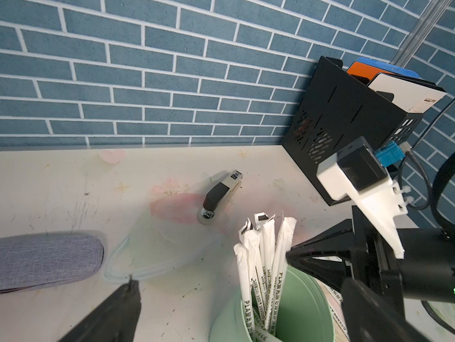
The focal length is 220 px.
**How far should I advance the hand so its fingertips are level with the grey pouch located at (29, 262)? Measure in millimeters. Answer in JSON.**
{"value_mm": 142}

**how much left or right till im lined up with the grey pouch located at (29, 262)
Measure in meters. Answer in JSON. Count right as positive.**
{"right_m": -0.286}

